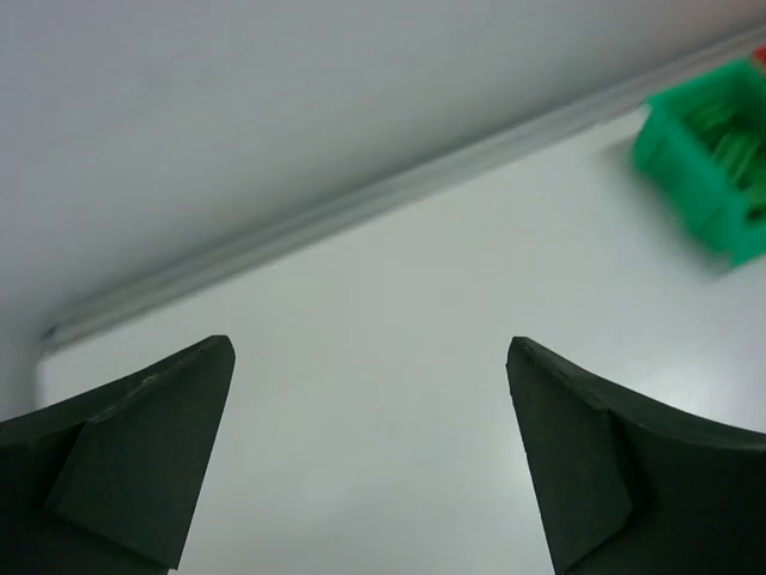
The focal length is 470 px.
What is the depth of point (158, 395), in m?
0.103
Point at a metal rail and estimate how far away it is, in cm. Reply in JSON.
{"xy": [359, 210], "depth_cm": 56.8}
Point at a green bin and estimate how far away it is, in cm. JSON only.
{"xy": [706, 156], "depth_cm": 42.7}
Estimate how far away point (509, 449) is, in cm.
42.7
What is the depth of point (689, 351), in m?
0.439
